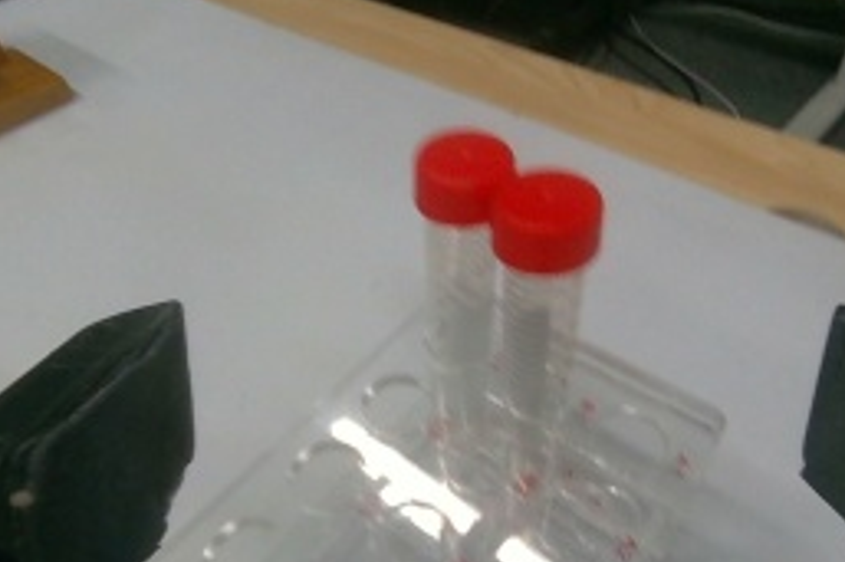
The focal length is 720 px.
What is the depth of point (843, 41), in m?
1.66
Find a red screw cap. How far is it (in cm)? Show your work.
Pixel: (547, 221)
Edge pixels: (494, 221), (600, 221)
Apparent size = 600 - 494 = 106 px
Real size ≈ 1.9 cm
Depth = focal length · real size / apparent size = 720 · 1.9 / 106 = 12.9 cm
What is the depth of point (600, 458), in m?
0.16
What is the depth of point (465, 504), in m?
0.15
